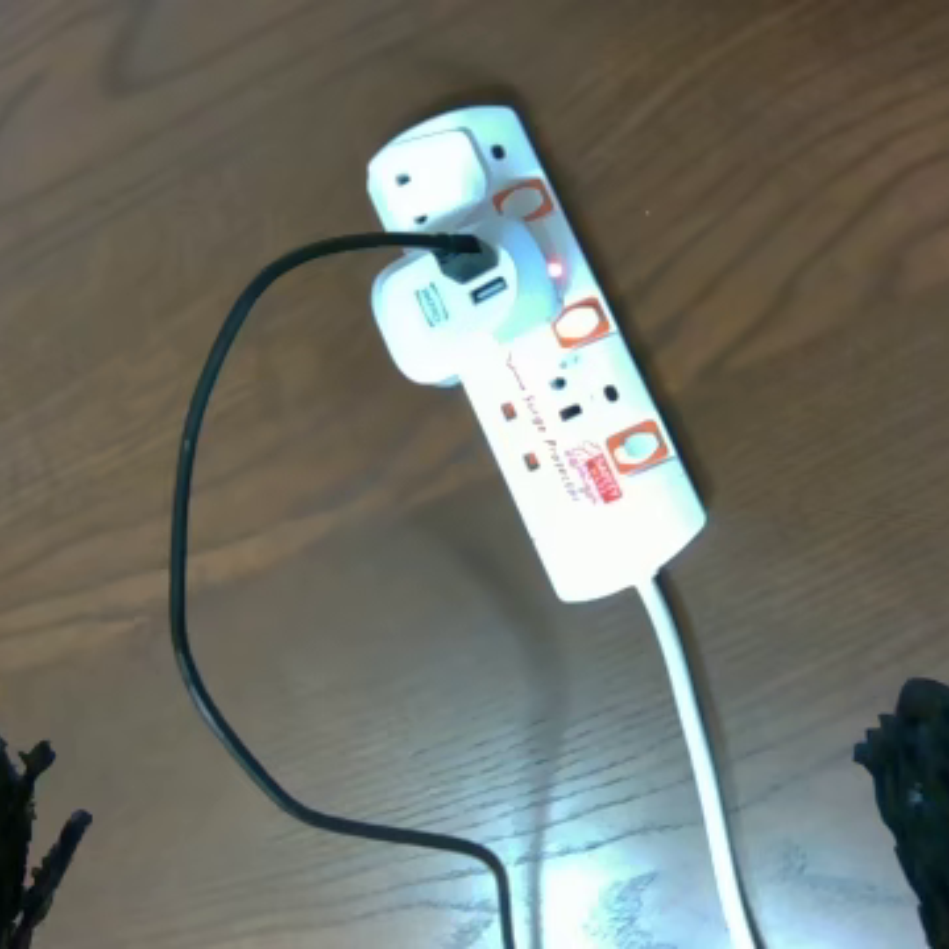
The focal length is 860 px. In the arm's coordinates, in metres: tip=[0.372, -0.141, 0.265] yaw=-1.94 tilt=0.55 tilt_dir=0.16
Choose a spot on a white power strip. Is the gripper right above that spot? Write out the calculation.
White power strip: pixel (610, 523)
Going straight down, the gripper lands at: (613, 583)
Gap right in the image ≈ -0.001 m
Gap up in the image ≈ 0.024 m
Image right, in the arm's axes = (cos(yaw), sin(yaw)) = (cos(-1.94), sin(-1.94)) = (-0.361, -0.933)
Image up, in the arm's axes = (-sin(yaw), cos(yaw)) = (0.933, -0.361)
Move = gap right × image right + gap up × image up = -0.001 × (-0.361, -0.933) + 0.024 × (0.933, -0.361) = (0.023, -0.008) m
Goal = tip + move = (0.372, -0.141) + (0.023, -0.008) = (0.395, -0.149) m
Length of the move = √(0.023² + (-0.008)²) = 0.024 m
Lined up (within 0.02 m)? 0.024 ≥ 0.02, so no
